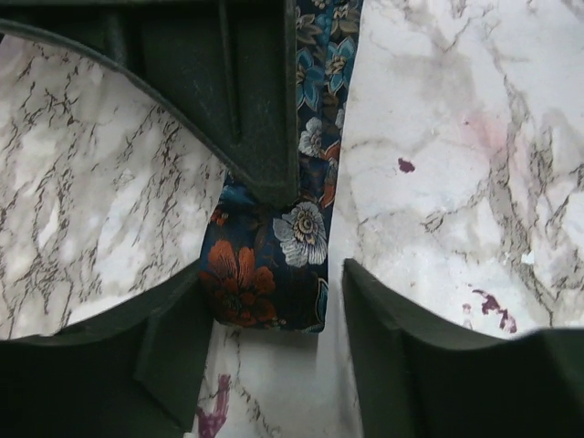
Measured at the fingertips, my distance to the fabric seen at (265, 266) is 3.8 centimetres.
